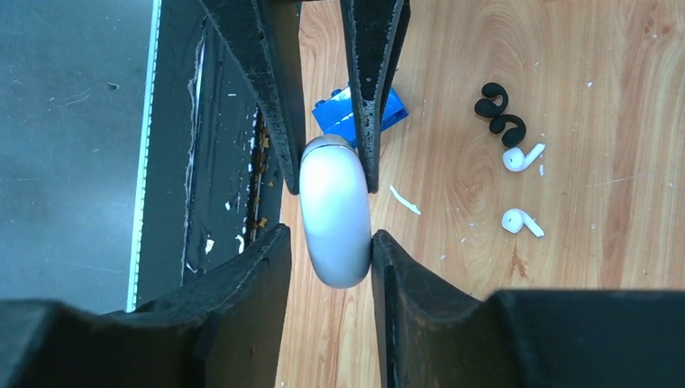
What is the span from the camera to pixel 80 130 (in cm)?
41.6

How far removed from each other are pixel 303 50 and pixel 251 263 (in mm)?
279

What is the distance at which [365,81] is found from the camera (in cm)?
11.8

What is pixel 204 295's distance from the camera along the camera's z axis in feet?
0.278

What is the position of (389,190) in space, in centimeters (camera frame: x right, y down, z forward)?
(4.0, -0.3, 32.4)

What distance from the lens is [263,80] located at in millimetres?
120

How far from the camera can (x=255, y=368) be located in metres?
0.094

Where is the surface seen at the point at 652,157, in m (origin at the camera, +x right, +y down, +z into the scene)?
(0.220, -0.026, 0.270)

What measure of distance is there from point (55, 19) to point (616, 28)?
1.784ft

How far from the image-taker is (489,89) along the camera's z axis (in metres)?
0.291

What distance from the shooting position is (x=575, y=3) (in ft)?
0.924

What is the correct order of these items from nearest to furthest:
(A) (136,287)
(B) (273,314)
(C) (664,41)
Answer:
1. (B) (273,314)
2. (C) (664,41)
3. (A) (136,287)

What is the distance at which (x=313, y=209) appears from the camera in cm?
12.2

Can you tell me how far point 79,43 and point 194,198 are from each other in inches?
8.72

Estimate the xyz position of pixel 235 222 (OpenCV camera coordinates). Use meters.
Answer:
(-0.101, 0.027, 0.367)

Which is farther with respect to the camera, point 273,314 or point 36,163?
point 36,163

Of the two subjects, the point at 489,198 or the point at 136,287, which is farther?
the point at 136,287

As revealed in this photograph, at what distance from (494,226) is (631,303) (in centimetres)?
28.4

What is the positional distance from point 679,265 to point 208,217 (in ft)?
1.249

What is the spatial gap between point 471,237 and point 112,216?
35.9cm

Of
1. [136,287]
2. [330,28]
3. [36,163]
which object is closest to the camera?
[330,28]

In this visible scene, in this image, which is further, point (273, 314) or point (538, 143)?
point (538, 143)

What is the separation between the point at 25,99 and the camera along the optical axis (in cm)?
44.0
